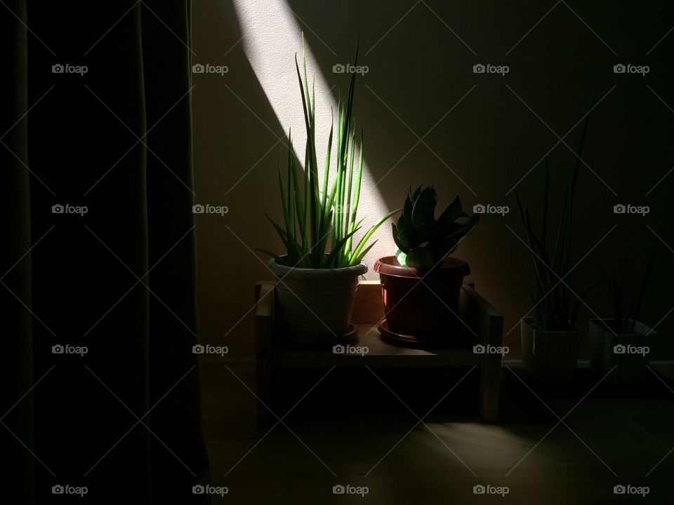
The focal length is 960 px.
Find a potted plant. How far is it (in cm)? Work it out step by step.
Location: (320, 230)
Endpoints: (316, 344), (356, 47)
Apparent span = √((356 - 316)² + (344 - 47)²) = 300 px
Actual span ≈ 56.8 cm
Depth = focal length × actual span / apparent span = 960 × 56.8 / 300 = 181.8 cm
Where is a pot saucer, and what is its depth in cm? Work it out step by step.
Location: (324, 344)
Endpoints: (288, 340), (357, 334)
Apparent span = √((357 - 288)² + (340 - 334)²) = 69 px
Actual span ≈ 13.2 cm
Depth = focal length × actual span / apparent span = 960 × 13.2 / 69 = 183.7 cm
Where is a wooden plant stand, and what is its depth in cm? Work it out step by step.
Location: (381, 346)
Endpoints: (257, 344), (499, 346)
Apparent span = √((499 - 257)² + (346 - 344)²) = 242 px
Actual span ≈ 44.9 cm
Depth = focal length × actual span / apparent span = 960 × 44.9 / 242 = 178.1 cm
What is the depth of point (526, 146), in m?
2.02
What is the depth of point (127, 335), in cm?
129.6
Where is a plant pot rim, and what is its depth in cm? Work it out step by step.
Location: (316, 271)
Endpoints: (269, 268), (366, 271)
Apparent span = √((366 - 269)² + (271 - 268)²) = 97 px
Actual span ≈ 17.8 cm
Depth = focal length × actual span / apparent span = 960 × 17.8 / 97 = 176.2 cm
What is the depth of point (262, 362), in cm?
174.7
